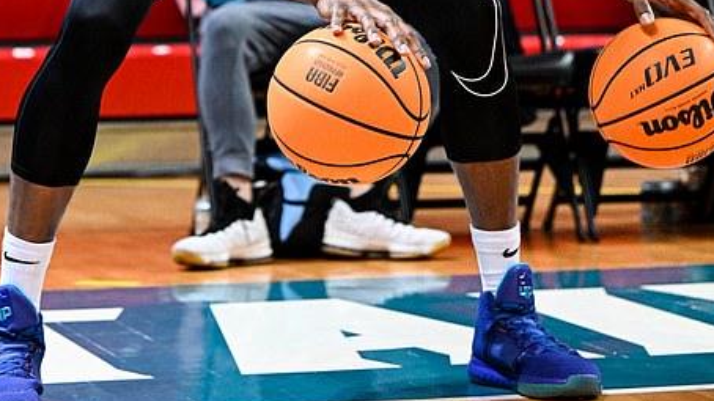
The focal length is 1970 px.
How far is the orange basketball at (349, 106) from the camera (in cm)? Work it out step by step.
Edges: (266, 106), (432, 106)
Actual size ≈ 27.8 cm
Apparent size = 432 − 266 = 166 px
Distance = focal length × actual size / apparent size = 1970 × 27.8 / 166 = 329.9 cm
